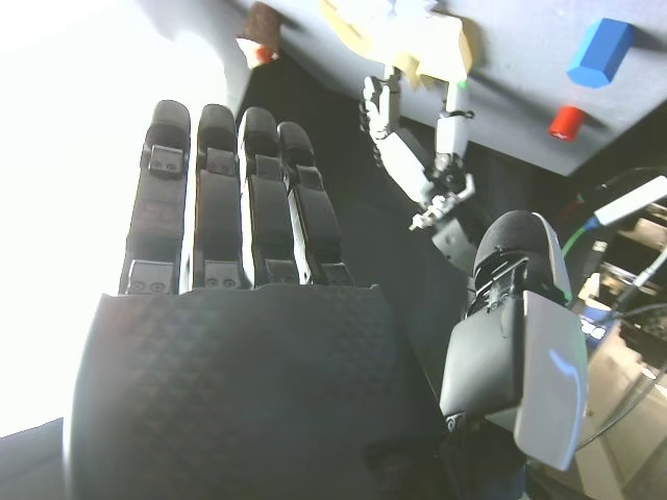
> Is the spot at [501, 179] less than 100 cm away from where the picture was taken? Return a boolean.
true
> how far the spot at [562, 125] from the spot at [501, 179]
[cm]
48.5 cm
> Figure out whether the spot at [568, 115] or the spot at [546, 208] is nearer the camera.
the spot at [568, 115]
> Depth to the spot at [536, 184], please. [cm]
80.6 cm
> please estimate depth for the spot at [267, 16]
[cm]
50.3 cm
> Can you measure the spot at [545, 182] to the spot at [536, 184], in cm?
2.1 cm
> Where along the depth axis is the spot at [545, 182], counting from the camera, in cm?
79.5 cm
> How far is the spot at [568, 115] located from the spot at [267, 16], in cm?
45.6 cm
